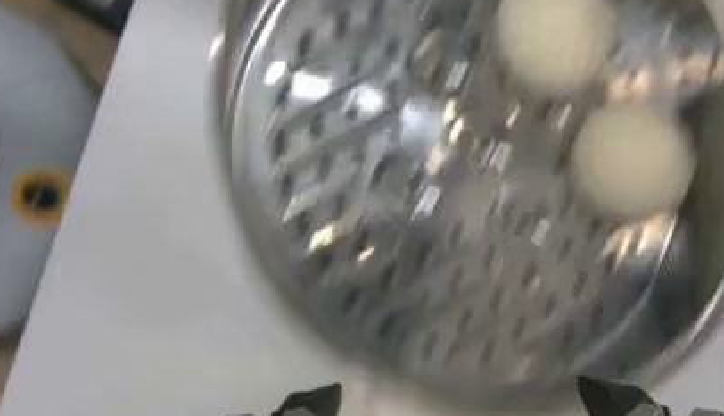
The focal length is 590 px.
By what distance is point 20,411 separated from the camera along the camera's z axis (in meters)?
0.432

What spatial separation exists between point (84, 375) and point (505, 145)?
339 millimetres

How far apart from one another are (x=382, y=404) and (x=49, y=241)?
26.75 inches

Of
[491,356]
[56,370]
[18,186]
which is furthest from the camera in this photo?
[18,186]

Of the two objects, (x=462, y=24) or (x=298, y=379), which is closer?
(x=462, y=24)

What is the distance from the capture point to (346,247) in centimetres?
33.1

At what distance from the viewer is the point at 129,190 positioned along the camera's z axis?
0.469 metres

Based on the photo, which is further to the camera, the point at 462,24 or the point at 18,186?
the point at 18,186

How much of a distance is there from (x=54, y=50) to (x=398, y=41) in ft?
2.670

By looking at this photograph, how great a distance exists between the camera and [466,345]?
1.080ft

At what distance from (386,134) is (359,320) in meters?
0.107

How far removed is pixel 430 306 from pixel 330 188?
8.7 centimetres

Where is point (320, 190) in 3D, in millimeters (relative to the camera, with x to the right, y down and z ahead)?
(-22, -9, 335)

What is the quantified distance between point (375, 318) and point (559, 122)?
0.164 meters

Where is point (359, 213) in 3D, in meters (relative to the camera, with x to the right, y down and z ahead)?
(0.000, 0.003, 0.336)

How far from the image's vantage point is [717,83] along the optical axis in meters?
0.324

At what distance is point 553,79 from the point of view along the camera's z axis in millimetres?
339

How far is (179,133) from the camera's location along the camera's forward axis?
0.482 meters

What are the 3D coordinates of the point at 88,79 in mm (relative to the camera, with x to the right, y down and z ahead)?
(-442, -207, 1041)

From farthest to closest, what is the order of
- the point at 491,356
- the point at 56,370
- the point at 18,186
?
the point at 18,186, the point at 56,370, the point at 491,356

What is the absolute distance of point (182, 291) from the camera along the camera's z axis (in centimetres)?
46.0

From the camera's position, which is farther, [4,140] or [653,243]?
[4,140]

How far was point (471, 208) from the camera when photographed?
0.345 metres
